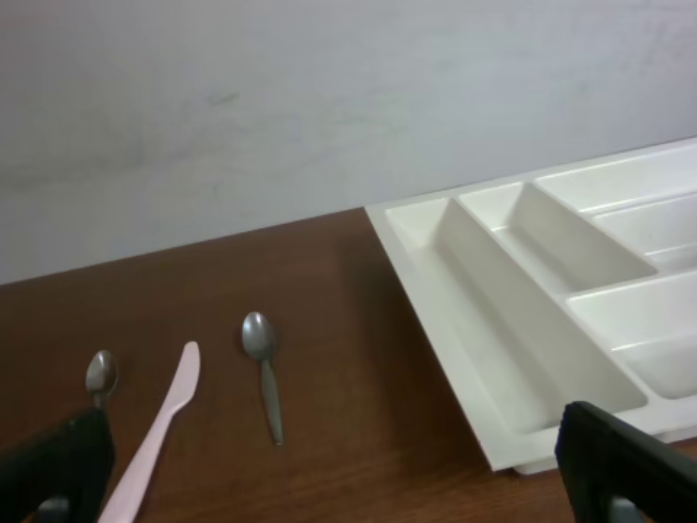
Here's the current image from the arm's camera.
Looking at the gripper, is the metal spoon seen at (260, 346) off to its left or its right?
Going by the photo, left.
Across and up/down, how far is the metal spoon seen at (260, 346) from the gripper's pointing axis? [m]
It's 0.06 meters left and 0.16 meters down.
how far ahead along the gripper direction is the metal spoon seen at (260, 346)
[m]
0.25 meters more.
